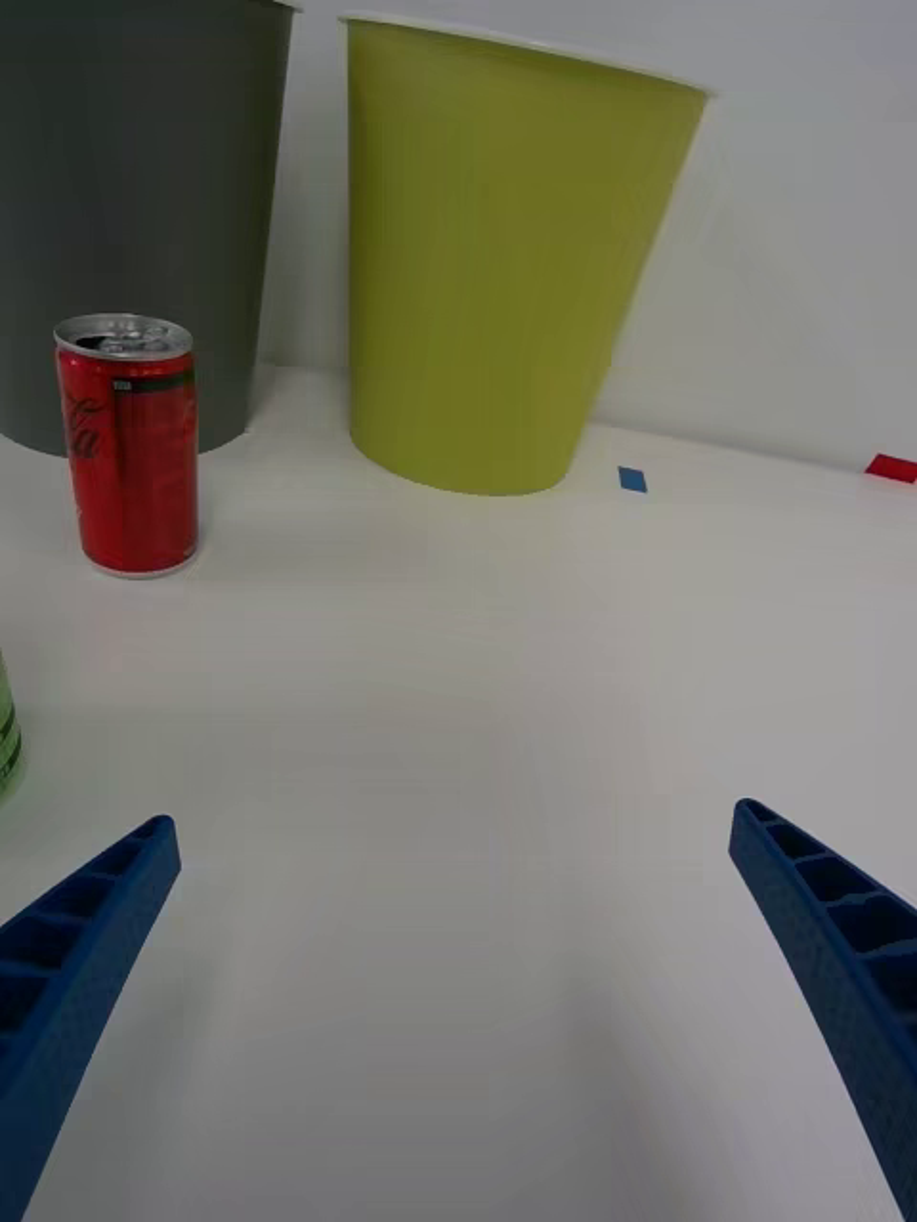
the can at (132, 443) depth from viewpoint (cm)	30.4
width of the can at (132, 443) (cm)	5.2
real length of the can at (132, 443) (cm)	11.2
